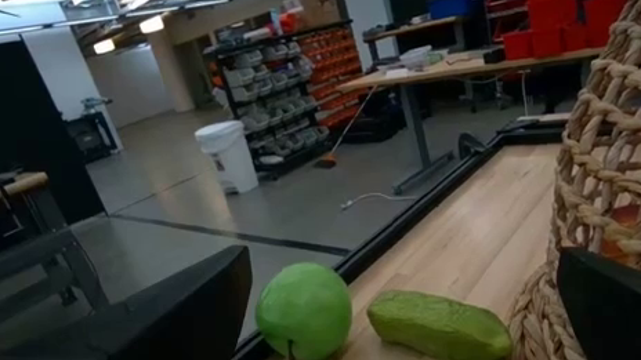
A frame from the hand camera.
Compute the up-down displacement of the round green fruit at <304, 306> from the gripper's pointing axis in the gripper frame. Measure in centimetres. Roughly is fine. Answer: Shift 15 cm down to line up.
What's the along-axis gap between the gripper tips and the round green fruit at <304, 306> (centimetres)? Roughly is fine. Answer: Something like 21 cm.
L/R offset to the round green fruit at <304, 306> from the tips (centimetres)? Roughly is fine. Answer: Just about 7 cm to the left.
